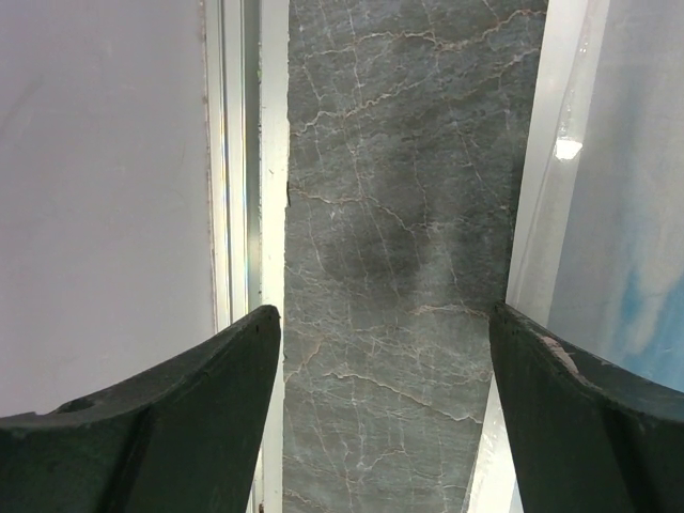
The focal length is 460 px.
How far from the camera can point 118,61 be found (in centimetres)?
20.4

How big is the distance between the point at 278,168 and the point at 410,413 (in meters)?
0.106

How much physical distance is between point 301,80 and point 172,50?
0.100 m

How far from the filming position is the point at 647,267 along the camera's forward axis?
118 mm

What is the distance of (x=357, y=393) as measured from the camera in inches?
7.33

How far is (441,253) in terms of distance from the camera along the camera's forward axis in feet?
0.494

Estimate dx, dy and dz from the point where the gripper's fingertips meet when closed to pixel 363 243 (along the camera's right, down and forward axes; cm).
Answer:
(-0.6, -2.4, 1.6)

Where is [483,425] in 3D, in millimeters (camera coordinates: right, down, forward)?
(51, 61, 161)

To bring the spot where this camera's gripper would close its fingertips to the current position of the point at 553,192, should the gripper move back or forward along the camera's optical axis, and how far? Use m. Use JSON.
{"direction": "back", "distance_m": 0.022}

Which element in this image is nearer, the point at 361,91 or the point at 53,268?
the point at 361,91

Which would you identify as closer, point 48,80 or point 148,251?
point 48,80

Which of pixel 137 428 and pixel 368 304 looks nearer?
pixel 137 428

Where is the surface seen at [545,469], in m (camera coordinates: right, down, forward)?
(0.044, 0.046, 0.095)

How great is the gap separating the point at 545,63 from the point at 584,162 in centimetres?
2.9

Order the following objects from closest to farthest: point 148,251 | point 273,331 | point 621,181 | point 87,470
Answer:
point 87,470 → point 621,181 → point 273,331 → point 148,251

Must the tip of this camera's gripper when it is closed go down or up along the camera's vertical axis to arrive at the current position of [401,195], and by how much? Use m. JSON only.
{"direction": "up", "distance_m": 0.039}

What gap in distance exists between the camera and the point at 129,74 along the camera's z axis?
210 mm

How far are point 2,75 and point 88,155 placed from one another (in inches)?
1.58

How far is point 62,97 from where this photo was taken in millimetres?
187

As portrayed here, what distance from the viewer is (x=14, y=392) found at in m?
0.194

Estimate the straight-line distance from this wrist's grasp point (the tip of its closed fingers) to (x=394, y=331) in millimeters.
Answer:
23

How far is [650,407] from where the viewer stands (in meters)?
0.065

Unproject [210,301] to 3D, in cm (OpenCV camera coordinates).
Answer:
(-7.8, 2.7, 28.7)

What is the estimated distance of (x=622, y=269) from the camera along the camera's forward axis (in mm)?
121

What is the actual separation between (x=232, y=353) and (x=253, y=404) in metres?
0.023

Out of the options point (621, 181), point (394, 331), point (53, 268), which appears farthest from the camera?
point (53, 268)

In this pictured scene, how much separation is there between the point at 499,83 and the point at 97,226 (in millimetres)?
176
